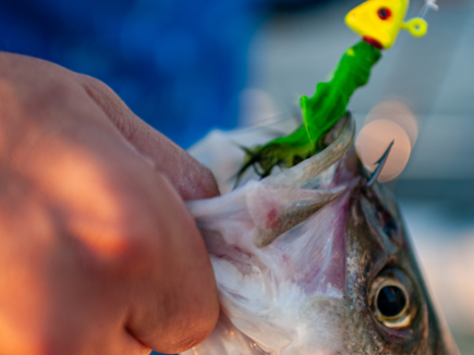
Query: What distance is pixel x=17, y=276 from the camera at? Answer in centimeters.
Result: 12.6
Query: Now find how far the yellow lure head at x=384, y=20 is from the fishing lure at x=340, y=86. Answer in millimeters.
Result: 20
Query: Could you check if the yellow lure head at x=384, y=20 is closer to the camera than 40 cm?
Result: Yes.
